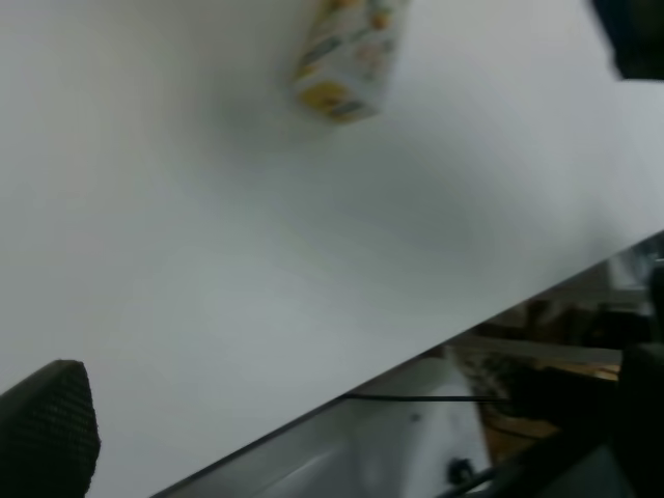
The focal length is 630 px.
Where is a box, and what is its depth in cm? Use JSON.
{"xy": [348, 53], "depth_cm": 34.4}
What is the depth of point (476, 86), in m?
0.463
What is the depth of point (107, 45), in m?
0.308
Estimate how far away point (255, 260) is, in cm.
35.1
